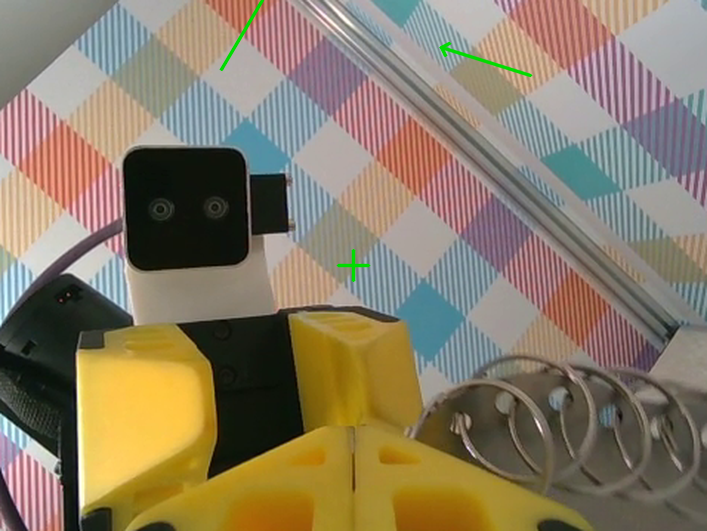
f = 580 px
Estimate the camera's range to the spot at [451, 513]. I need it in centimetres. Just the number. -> 7.3
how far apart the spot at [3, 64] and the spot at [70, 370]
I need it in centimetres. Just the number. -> 226.0
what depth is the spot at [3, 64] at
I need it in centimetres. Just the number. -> 202.6
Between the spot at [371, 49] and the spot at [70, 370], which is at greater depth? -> spot at [371, 49]
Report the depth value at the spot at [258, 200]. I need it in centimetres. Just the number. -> 20.5
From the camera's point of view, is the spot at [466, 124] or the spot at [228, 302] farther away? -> spot at [466, 124]
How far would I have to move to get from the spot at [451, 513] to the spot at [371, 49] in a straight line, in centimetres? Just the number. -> 84.6
